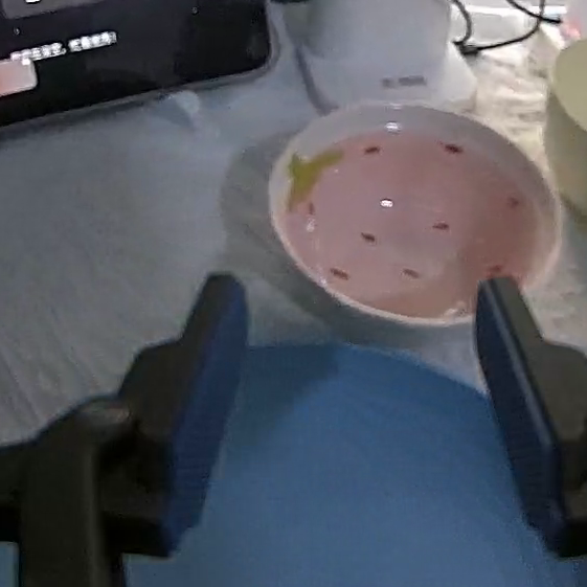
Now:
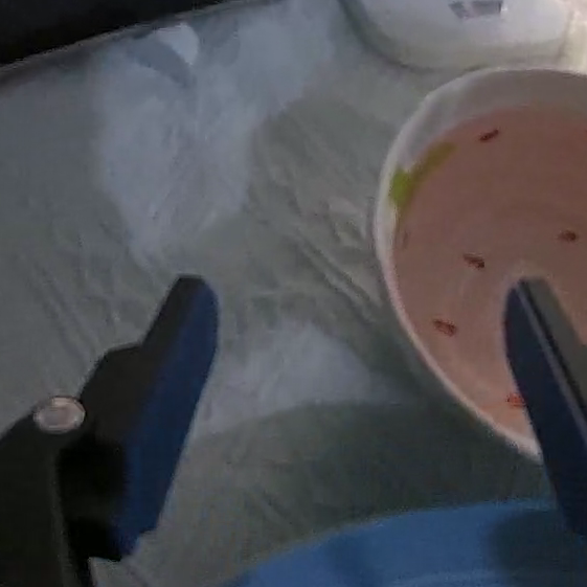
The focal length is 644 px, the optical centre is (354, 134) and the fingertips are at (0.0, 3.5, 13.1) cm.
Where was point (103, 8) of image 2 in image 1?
[136, 78]
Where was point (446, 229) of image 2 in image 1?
[343, 211]
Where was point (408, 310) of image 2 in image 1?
[306, 260]
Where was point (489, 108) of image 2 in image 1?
[368, 129]
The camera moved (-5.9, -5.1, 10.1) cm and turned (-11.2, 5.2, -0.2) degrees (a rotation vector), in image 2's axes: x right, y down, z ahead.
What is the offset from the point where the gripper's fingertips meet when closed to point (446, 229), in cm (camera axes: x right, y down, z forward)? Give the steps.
In image 1: (343, 211)
Lens distortion: small
Corrected for the turn = (343, 211) rotated by (11.2, -5.2, 0.2) degrees = (284, 85)
Disparity in x = 284 - 446 = -162 px
Pixels from centre = 284 - 354 = -70 px
Depth = (focal length * move right - pixels from centre * move ahead) / disparity = (644 * (-5.9) - (-70) * 10.1) / (-162) = (-3799.6 - (-707)) / (-162) = -3092.6 / (-162) = 19.1 cm
Right of the camera = (x - centre x) * depth / focal length = (446 - 354) * 19.1 / 644 = 2.7 cm
Down from the camera = (y - centre y) * depth / focal length = (229 - 134) * 19.1 / 644 = 2.8 cm
Offset = (right, down, depth) - fingertips = (2.7, 2.8, 19.1) - (0.0, 3.5, 13.1) = (2.7, -0.7, 6.0) cm
Between the fingers? no
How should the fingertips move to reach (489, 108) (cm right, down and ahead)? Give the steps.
In image 1: (368, 129)
Lens distortion: small
Corrected for the turn = (368, 129) rotated by (11.2, -5.2, 0.2) degrees = (309, 1)
Disparity in x = 309 - 489 = -180 px
Pixels from centre = 309 - 354 = -45 px
Depth = (focal length * move right - pixels from centre * move ahead) / disparity = (644 * (-5.9) - (-45) * 10.1) / (-180) = (-3799.6 - (-454.5)) / (-180) = -3345.1 / (-180) = 18.6 cm
Right of the camera = (x - centre x) * depth / focal length = (489 - 354) * 18.6 / 644 = 3.9 cm
Down from the camera = (y - centre y) * depth / focal length = (108 - 134) * 18.6 / 644 = -0.8 cm
Offset = (right, down, depth) - fingertips = (3.9, -0.8, 18.6) - (0.0, 3.5, 13.1) = (3.9, -4.3, 5.5) cm
Between the fingers? no
